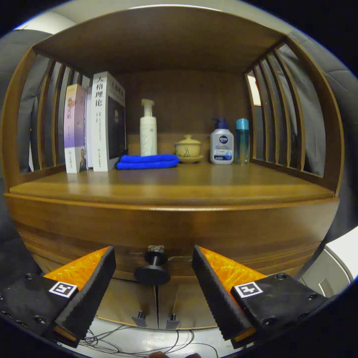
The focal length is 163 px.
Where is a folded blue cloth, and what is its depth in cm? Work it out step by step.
Position in the image: (147, 159)
Edge pixels: (117, 163), (179, 160)
Apparent span = √((179 - 117)² + (163 - 160)²) = 62 px
Physical span ≈ 13.5 cm
Distance from the camera = focal length · physical span / apparent span = 163 · 13.5 / 62 = 35.5 cm
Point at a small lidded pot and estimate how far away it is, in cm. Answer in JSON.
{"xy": [188, 147], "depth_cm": 39.6}
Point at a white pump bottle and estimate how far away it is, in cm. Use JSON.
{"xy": [148, 130], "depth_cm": 38.5}
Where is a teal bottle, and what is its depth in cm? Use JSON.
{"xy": [242, 139], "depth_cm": 37.4}
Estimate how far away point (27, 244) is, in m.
0.202
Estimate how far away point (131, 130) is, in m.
0.483
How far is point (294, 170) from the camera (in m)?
0.241
